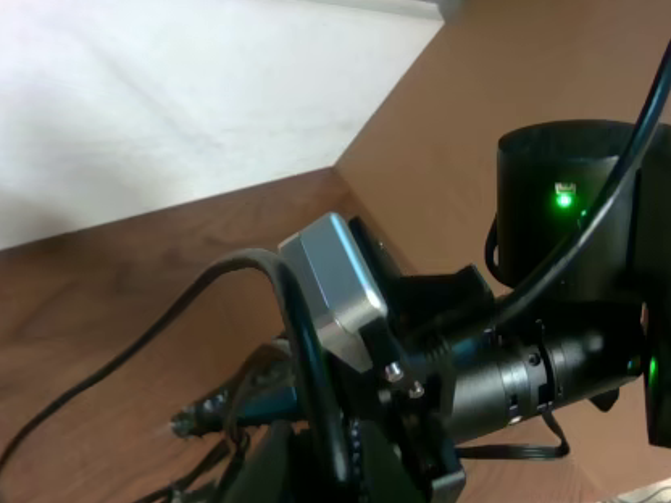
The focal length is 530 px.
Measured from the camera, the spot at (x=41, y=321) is 56.6 cm away.
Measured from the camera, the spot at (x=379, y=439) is 8.3 cm away.
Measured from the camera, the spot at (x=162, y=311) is 66.1 cm away.
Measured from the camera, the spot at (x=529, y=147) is 20.9 cm away.
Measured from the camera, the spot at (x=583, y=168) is 19.2 cm away.
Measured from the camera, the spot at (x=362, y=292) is 15.6 cm away.
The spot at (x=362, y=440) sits 8.3 cm from the camera.
